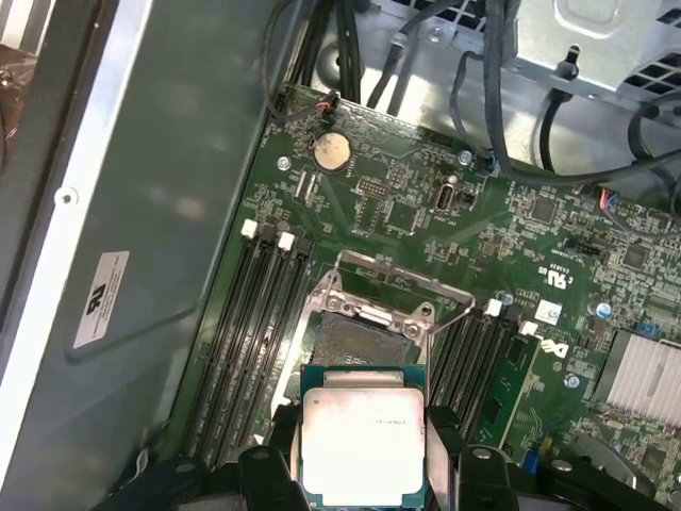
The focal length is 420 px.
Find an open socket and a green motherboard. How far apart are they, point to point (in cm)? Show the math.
Open socket: pixel (367, 330), depth ~ 23.7 cm
Green motherboard: pixel (427, 201), depth ~ 23.8 cm
Offset in the image plane ~ 8.0 cm
Depth offset = 23.8 - 23.7 = 0.1 cm
Straight-line distance = sqrt(offset in the image plane**2 + depth offset**2) = sqrt(8.0**2 + 0.1**2) = 8.0 cm
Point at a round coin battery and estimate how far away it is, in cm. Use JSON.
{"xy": [332, 149], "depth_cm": 23.1}
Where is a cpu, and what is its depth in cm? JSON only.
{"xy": [363, 446], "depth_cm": 14.2}
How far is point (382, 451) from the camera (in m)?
0.142
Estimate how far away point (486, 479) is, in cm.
9.4
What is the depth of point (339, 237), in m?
0.239
